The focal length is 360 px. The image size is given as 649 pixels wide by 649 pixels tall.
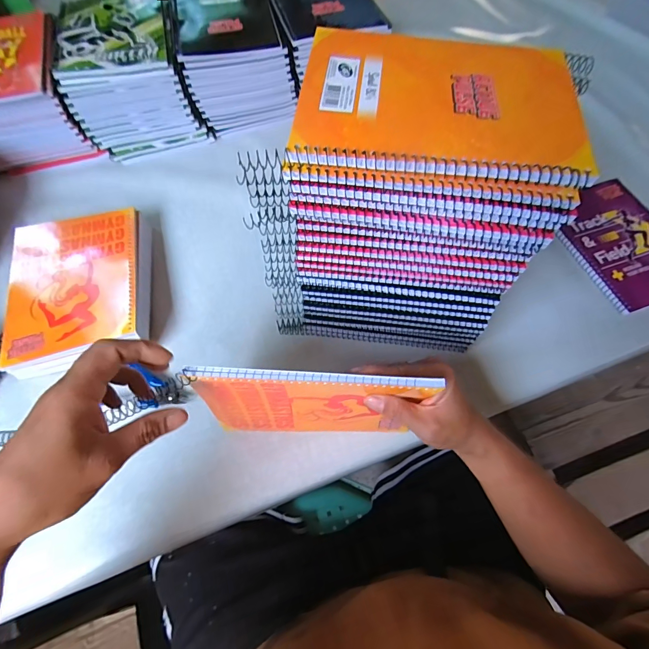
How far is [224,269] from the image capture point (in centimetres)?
48.1

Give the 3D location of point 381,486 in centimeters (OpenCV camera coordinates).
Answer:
(8.9, 25.5, 56.9)

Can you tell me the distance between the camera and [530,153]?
234 millimetres

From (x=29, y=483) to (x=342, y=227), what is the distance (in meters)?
0.259

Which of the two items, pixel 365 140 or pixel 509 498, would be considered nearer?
pixel 365 140

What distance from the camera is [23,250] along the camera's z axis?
0.452 meters

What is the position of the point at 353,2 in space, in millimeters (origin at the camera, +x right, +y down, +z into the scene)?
(45, -506, 567)

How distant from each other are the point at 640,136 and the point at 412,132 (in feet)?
2.144

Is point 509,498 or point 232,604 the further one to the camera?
point 232,604

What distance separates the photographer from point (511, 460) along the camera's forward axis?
310mm

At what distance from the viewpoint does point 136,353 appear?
24.9cm

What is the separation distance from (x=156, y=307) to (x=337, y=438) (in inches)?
10.84

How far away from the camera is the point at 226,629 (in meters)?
0.415

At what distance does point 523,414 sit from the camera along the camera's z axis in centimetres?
109.8

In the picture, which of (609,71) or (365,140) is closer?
(365,140)

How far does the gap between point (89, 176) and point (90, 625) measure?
62.5 centimetres

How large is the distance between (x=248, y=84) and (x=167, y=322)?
0.384 m

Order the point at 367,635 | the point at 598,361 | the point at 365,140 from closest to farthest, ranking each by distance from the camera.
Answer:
the point at 365,140 < the point at 367,635 < the point at 598,361

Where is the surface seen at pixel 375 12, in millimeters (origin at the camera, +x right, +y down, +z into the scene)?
(79, -478, 554)

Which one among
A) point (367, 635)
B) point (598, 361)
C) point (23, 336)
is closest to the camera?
point (367, 635)

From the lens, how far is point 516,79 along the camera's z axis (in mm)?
264

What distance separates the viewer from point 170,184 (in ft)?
1.797

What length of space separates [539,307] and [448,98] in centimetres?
30.7
